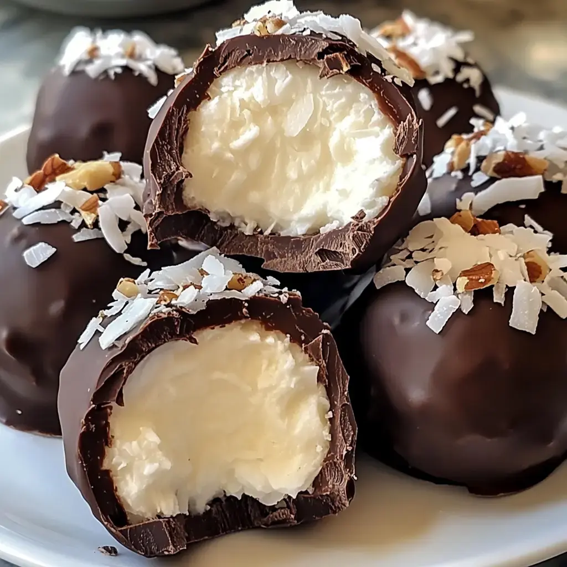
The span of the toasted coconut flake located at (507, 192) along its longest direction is 11 mm.
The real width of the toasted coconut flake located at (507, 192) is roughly 3 mm.
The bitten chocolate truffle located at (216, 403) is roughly 40 mm across.
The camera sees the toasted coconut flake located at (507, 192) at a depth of 199 mm.
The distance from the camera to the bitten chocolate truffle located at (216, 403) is 180 mm.
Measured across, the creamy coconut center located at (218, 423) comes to 32 mm.
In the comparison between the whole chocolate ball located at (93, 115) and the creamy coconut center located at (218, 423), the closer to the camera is the creamy coconut center.
